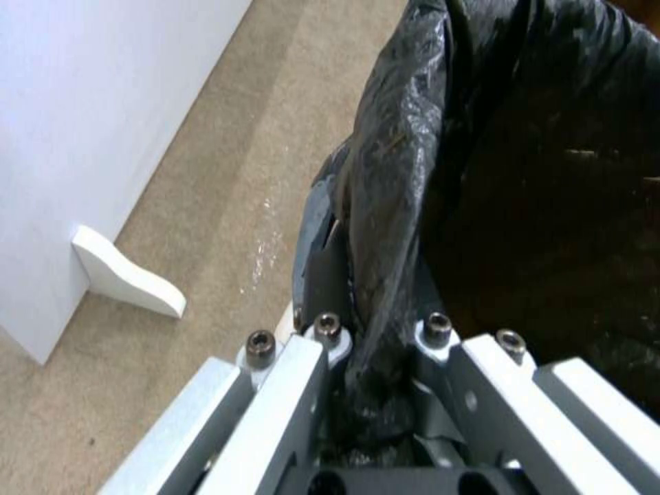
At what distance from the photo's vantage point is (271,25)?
947 millimetres

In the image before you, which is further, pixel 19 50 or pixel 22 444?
pixel 22 444

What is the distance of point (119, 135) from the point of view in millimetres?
503

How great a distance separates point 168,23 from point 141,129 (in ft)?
0.465

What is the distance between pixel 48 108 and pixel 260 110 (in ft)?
1.520

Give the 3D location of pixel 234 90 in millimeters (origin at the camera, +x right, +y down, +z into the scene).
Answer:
(-223, -278, 798)

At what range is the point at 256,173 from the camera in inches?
27.83

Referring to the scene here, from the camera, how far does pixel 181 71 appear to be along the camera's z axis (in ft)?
2.128

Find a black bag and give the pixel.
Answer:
[536,172]

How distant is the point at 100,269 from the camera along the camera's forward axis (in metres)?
0.477

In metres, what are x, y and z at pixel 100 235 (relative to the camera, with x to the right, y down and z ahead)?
(-0.321, -0.012, 0.470)

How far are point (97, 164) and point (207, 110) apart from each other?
317 millimetres

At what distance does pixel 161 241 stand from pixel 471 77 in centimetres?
57.5

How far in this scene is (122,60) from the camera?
472 millimetres

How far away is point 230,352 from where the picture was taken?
536mm

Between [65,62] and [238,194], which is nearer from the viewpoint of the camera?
[65,62]

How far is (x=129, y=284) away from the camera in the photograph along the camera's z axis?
0.491 metres

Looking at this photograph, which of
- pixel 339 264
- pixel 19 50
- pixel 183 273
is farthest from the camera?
pixel 183 273
